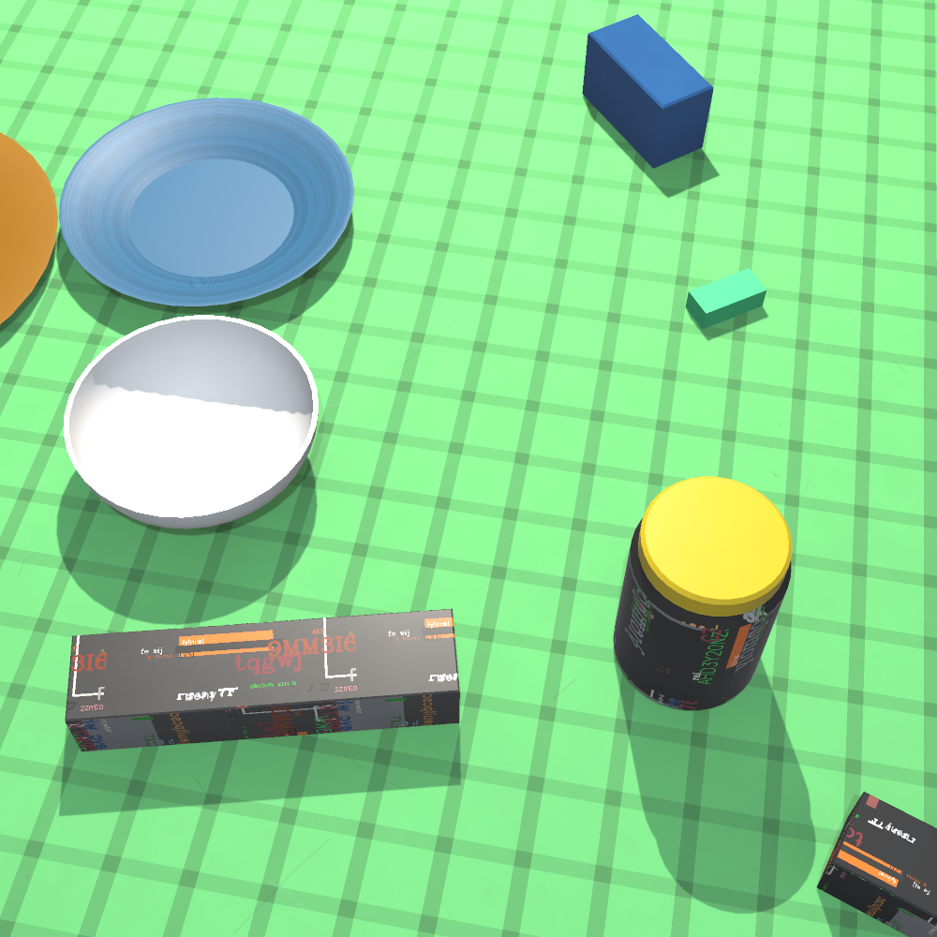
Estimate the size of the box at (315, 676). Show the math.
True size ≈ 19.5 cm
Opposite edges: (67, 694), (456, 666)
Size in the image = sqrt((456 - 67)^2 + (694 - 666)^2) = 390 px
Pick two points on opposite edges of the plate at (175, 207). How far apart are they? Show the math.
True size ≈ 19.2 cm
Opposite edges: (62, 230), (351, 173)
Size in the image = sqrt((351 - 62)^2 + (230 - 173)^2) = 295 px
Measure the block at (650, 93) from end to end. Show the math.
True size ≈ 10.9 cm
Opposite edges: (592, 32), (701, 147)
Size in the image = sqrt((701 - 592)^2 + (147 - 32)^2) = 158 px
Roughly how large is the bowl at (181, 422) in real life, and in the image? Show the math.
True size ≈ 14.1 cm
Opposite edges: (64, 422), (316, 422)
Size in the image = 316 - 64 = 252 px
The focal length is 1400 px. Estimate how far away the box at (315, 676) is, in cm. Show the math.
Depth = focal length * true size / size in the image = 1400 * 19.5 / 390 = 70.0 cm
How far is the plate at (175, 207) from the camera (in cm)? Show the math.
Depth = focal length * true size / size in the image = 1400 * 19.2 / 295 = 91.1 cm
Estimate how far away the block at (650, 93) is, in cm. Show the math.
Depth = focal length * true size / size in the image = 1400 * 10.9 / 158 = 96.6 cm
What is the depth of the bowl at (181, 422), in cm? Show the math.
Depth = focal length * true size / size in the image = 1400 * 14.1 / 252 = 78.3 cm
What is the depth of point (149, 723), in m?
0.70
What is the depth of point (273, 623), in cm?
72.2
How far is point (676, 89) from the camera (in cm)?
93.5
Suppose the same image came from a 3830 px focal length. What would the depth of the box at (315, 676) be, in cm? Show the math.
Depth = focal length * true size / size in the image = 3830 * 19.5 / 390 = 191.5 cm
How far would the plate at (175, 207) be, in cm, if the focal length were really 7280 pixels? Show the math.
Depth = focal length * true size / size in the image = 7280 * 19.2 / 295 = 473.8 cm
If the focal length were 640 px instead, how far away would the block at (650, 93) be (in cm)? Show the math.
Depth = focal length * true size / size in the image = 640 * 10.9 / 158 = 44.2 cm
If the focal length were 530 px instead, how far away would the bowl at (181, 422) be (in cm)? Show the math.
Depth = focal length * true size / size in the image = 530 * 14.1 / 252 = 29.7 cm
